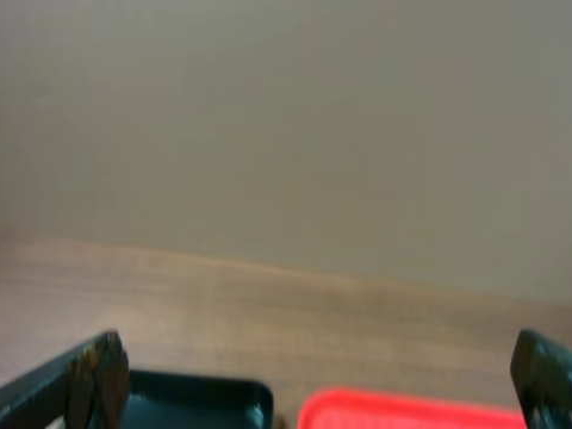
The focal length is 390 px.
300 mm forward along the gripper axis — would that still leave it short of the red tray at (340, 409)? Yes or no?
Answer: no
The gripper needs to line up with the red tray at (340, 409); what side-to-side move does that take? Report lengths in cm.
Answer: right: 2.1 cm
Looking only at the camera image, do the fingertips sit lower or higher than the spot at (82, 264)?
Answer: lower
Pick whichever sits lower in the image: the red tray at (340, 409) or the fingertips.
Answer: the red tray at (340, 409)
